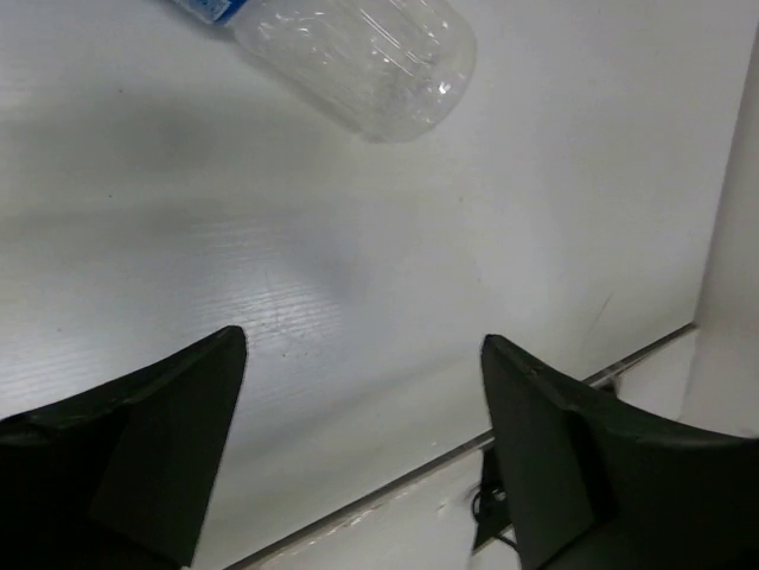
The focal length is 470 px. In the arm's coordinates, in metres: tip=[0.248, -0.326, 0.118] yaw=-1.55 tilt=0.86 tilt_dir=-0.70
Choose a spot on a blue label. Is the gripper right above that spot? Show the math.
Blue label: at (211, 17)
Where the gripper would land: (240, 276)
Offset right in the image ≈ -0.016 m
Offset up in the image ≈ 0.104 m
Image right, in the arm's axes = (cos(yaw), sin(yaw)) = (cos(-1.55), sin(-1.55)) = (0.021, -1.000)
Image up, in the arm's axes = (-sin(yaw), cos(yaw)) = (1.000, 0.021)
Move = offset right * image right + offset up * image up = -0.016 * (0.021, -1.000) + 0.104 * (1.000, 0.021) = (0.104, 0.018) m
Goal = tip + move = (0.248, -0.326) + (0.104, 0.018) = (0.352, -0.308) m
Distance to move = sqrt(0.104^2 + 0.018^2) = 0.106 m
Lined up (within 0.02 m)? 0.106 >= 0.02, so no
